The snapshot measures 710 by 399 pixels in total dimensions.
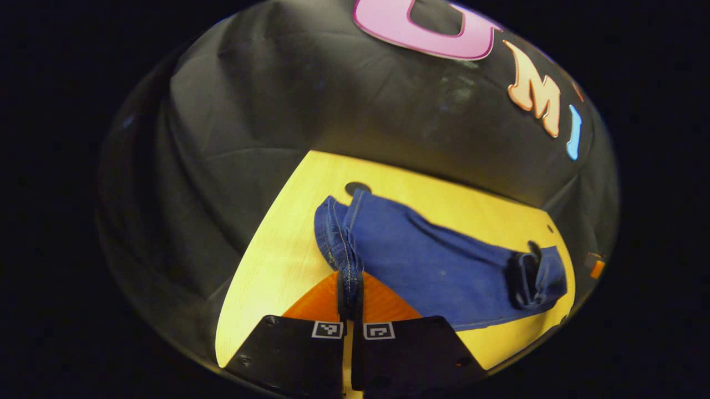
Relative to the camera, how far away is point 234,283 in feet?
0.531

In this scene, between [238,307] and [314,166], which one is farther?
[314,166]

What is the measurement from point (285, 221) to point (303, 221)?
28mm

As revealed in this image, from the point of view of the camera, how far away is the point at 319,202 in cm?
30.1

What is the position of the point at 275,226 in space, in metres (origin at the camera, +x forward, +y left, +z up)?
(0.247, 0.118, -0.040)

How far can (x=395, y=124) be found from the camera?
0.339 m

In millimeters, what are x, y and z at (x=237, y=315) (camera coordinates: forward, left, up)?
(129, 133, -147)

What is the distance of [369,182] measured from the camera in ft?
1.206

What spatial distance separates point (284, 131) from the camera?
0.366m

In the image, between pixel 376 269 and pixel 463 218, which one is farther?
pixel 463 218

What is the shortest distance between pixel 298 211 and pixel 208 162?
0.381 m

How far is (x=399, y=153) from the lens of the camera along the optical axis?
39.2 cm

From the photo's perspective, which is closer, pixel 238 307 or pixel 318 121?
pixel 238 307

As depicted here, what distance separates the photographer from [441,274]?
0.202m

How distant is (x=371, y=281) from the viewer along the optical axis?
0.399 feet

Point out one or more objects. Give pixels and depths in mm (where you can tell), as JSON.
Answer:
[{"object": "cuffs", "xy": [338, 244]}, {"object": "jeans", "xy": [421, 260], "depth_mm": 219}]

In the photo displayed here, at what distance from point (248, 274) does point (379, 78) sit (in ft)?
1.404

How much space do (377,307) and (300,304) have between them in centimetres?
4.6
